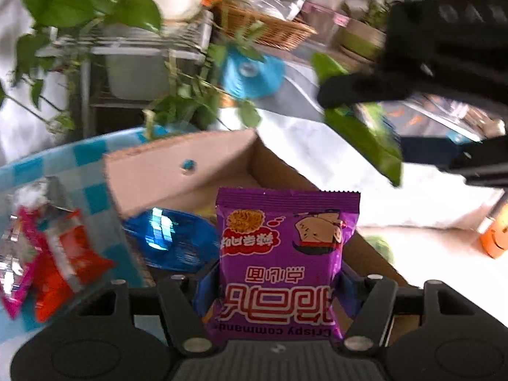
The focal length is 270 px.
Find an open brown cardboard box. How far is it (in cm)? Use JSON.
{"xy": [178, 172], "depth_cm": 28.7}
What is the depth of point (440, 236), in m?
0.948
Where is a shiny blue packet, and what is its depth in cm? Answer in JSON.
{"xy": [170, 239], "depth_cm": 19.3}
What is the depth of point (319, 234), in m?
0.121
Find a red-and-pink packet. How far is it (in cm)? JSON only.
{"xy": [49, 246], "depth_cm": 18.3}
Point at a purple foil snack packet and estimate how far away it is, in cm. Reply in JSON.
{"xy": [283, 265], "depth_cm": 11.5}
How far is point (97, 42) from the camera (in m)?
0.234
